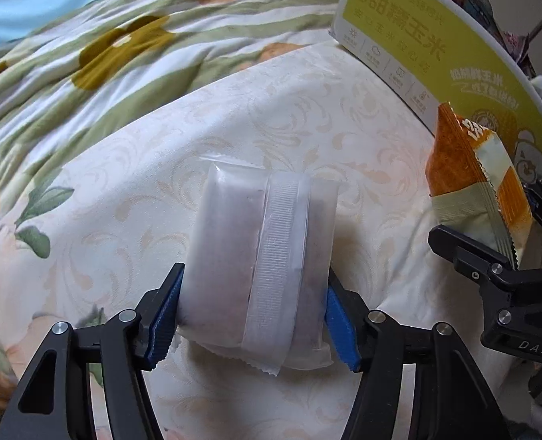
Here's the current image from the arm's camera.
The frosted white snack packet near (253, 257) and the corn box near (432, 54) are 22.7cm apart.
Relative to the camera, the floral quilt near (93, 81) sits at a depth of 34.8cm.
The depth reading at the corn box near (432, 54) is 14.6cm.
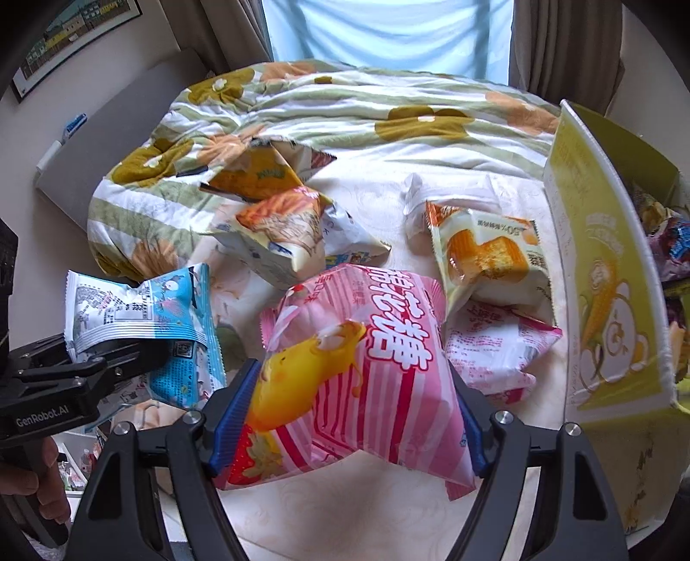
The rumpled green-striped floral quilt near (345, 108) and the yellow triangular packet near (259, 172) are 65.9cm apart.
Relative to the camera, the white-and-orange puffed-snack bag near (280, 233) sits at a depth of 15.7cm.
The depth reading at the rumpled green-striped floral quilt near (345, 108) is 68.3cm.
